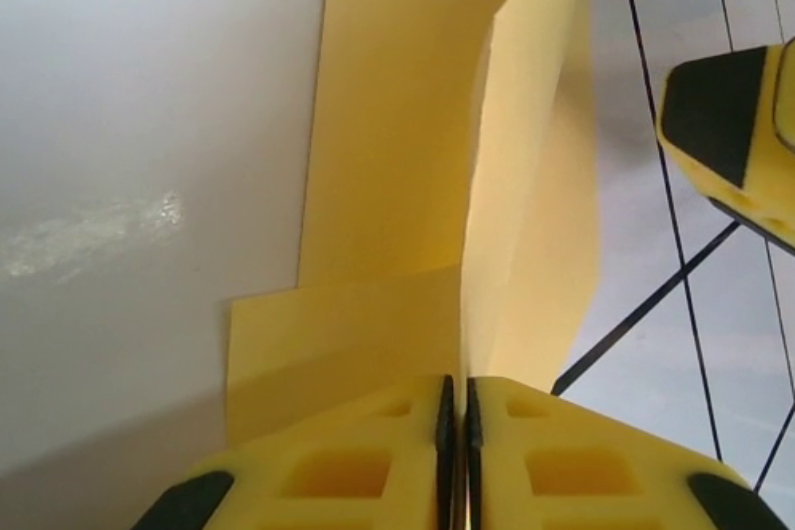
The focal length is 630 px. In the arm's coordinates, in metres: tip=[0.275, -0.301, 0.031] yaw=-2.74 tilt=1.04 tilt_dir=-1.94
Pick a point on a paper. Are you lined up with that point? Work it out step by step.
Paper: at (452, 177)
Where the gripper would land if lowered vertically: (361, 391)
Gap right in the image ≈ 0.022 m
Gap up in the image ≈ 0.041 m
Image right, in the arm's axes = (cos(yaw), sin(yaw)) = (cos(-2.74), sin(-2.74)) = (-0.920, -0.391)
Image up, in the arm's axes = (-sin(yaw), cos(yaw)) = (0.391, -0.920)
Move = gap right * image right + gap up * image up = 0.022 * (-0.920, -0.391) + 0.041 * (0.391, -0.920) = (-0.004, -0.046) m
New position = tip + move = (0.275, -0.301) + (-0.004, -0.046) = (0.271, -0.347) m
Length of the move = sqrt((-0.004)^2 + (-0.046)^2) = 0.046 m
Lined up (within 0.02 m)? 0.046 >= 0.02, so no
